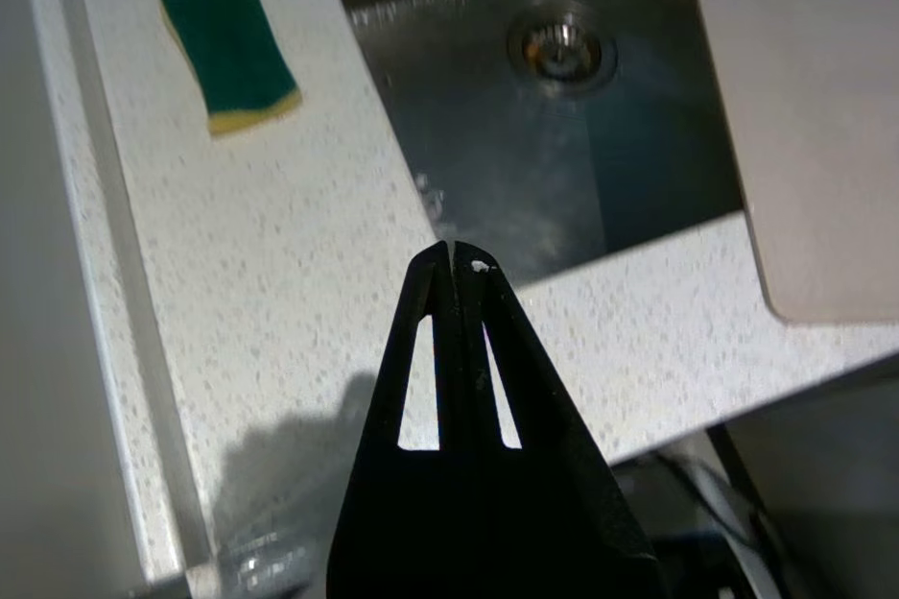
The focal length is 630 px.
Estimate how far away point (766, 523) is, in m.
0.95
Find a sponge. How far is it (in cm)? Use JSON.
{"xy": [231, 48], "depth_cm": 35.9}
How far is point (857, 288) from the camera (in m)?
0.34
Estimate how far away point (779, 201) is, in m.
0.36
